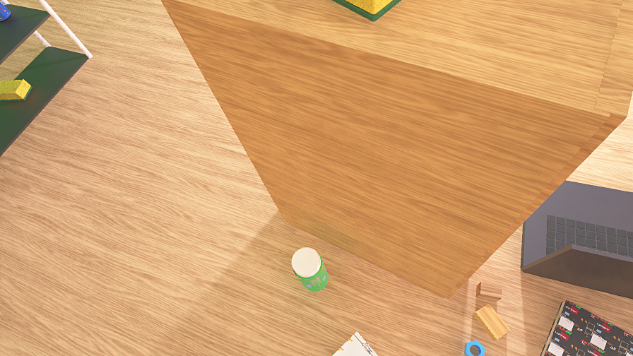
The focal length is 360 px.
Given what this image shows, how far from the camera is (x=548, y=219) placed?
787 millimetres

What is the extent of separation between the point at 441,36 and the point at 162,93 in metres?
1.076

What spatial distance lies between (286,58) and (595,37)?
245mm

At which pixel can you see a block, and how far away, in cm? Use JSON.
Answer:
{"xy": [489, 292], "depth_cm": 71.1}

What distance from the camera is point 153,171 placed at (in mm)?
1013

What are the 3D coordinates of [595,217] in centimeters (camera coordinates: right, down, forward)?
(60.3, 8.6, 77.6)

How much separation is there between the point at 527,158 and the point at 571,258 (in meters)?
0.415

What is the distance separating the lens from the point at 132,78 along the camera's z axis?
1217mm

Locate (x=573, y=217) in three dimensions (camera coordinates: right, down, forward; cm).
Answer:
(56.0, 8.7, 78.2)

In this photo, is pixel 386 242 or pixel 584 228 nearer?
pixel 386 242

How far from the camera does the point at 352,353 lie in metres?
0.698

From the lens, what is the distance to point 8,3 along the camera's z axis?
1204mm

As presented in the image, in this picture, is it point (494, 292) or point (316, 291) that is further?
point (316, 291)

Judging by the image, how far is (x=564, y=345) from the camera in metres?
0.665

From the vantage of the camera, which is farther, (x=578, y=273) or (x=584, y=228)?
(x=584, y=228)

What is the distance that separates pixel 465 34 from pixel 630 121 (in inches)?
35.45

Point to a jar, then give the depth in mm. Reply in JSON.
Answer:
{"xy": [309, 269], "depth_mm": 678}

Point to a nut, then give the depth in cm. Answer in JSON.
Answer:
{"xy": [477, 345], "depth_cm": 68.6}

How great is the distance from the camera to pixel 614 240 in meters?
0.747

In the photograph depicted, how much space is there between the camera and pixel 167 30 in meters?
1.319
